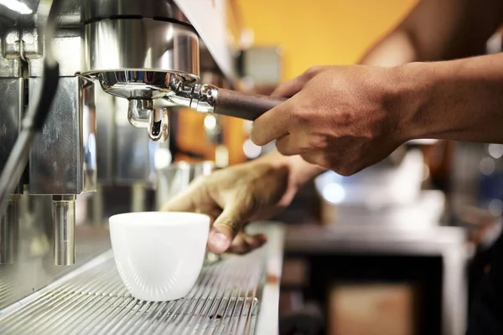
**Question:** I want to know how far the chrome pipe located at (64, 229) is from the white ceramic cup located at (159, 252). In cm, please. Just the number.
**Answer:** 8.7

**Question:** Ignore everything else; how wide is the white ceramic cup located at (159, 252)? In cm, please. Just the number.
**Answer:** 7.9

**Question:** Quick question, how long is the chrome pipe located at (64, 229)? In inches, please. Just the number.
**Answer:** 2.4

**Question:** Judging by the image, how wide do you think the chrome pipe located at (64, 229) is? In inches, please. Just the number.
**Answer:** 0.7

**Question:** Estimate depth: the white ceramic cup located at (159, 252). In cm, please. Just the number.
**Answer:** 62.6

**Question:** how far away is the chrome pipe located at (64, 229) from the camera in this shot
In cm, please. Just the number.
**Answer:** 64.0

